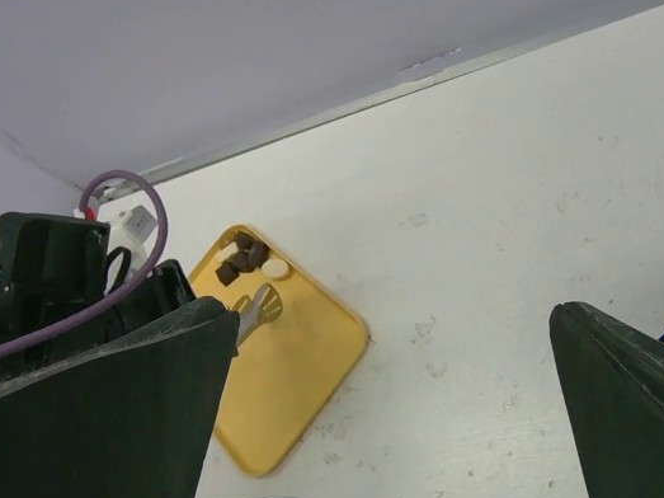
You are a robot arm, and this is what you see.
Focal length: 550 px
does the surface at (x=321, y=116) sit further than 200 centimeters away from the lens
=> nope
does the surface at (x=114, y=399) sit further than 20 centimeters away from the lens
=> nope
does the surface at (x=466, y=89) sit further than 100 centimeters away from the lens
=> nope
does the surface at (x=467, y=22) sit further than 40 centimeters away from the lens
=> yep
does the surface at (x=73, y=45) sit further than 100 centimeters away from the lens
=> nope
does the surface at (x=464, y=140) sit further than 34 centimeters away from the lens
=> yep
